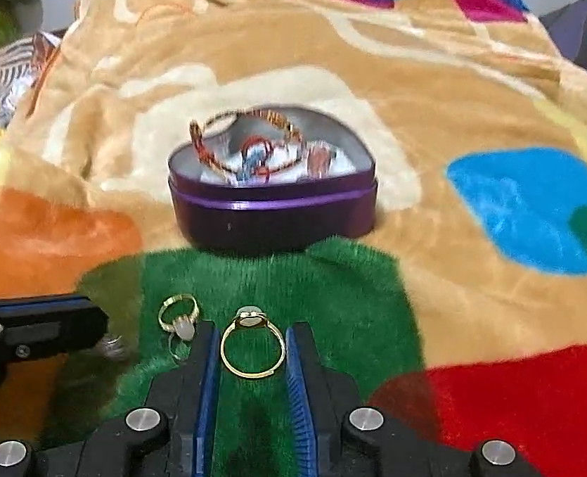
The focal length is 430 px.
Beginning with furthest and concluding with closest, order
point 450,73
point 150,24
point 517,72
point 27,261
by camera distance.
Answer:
1. point 150,24
2. point 517,72
3. point 450,73
4. point 27,261

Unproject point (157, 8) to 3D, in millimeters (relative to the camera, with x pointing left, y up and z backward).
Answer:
(193, 341, -554)

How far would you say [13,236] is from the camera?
0.651 ft

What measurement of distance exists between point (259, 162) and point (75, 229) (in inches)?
4.40

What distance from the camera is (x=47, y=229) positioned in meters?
0.222

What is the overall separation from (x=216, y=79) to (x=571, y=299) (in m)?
0.291

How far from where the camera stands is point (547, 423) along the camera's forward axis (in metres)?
0.127

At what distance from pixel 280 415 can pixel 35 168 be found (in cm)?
20.7

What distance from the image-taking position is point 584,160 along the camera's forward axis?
23.6 cm

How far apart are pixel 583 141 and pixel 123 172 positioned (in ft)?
1.040

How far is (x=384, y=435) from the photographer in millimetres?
75

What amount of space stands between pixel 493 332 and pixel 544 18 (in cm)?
148.9

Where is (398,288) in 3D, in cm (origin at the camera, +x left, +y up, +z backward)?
(-4.3, -2.0, -17.4)

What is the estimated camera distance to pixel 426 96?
0.965ft

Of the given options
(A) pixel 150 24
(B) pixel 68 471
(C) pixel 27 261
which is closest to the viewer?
(B) pixel 68 471

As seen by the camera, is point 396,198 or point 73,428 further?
point 396,198

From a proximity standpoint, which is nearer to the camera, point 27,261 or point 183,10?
point 27,261

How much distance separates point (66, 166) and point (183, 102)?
0.347ft

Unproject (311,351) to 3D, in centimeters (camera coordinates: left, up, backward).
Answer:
(-0.5, -2.8, -10.7)

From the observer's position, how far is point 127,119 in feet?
1.000

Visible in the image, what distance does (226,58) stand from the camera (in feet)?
1.103

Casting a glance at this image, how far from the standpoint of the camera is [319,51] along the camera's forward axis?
330mm

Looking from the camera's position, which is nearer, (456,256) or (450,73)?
(456,256)
